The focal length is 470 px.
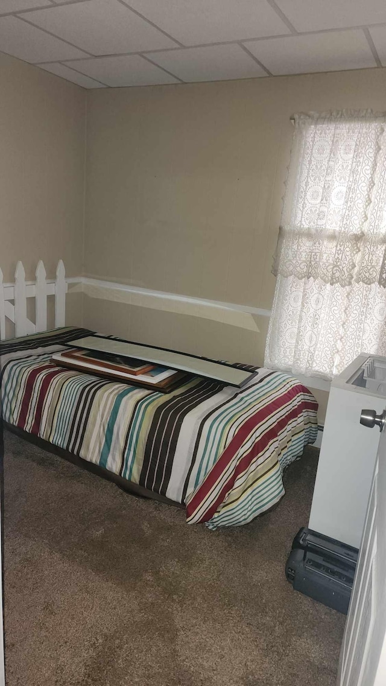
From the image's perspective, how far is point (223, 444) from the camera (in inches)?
75.6

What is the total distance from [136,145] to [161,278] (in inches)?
37.3

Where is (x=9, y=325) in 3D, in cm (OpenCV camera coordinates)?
(-124, -12, 314)

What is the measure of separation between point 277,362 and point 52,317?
170cm

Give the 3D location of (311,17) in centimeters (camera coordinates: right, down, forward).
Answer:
(49, -136, 195)

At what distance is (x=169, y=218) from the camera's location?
326cm

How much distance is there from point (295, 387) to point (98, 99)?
249 centimetres

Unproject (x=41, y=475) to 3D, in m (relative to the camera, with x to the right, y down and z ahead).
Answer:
(-0.78, 0.68, 2.40)

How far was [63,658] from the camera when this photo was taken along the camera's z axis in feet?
4.66

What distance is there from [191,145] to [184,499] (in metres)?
2.26

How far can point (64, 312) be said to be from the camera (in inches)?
139

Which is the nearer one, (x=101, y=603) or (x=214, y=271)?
(x=101, y=603)

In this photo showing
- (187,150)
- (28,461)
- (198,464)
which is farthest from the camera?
(187,150)

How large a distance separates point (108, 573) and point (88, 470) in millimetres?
598

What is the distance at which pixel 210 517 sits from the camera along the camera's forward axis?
1.91m

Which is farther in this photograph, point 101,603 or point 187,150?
point 187,150

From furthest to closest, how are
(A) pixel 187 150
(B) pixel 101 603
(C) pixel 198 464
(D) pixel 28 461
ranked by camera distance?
(A) pixel 187 150
(D) pixel 28 461
(C) pixel 198 464
(B) pixel 101 603

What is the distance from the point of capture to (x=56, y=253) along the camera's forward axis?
3.43 metres

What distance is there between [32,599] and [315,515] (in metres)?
1.07

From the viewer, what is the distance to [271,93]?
2.77 metres

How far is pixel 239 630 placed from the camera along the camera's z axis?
5.15 feet

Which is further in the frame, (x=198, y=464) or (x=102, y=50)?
(x=102, y=50)

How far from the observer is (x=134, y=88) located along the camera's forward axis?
3215mm
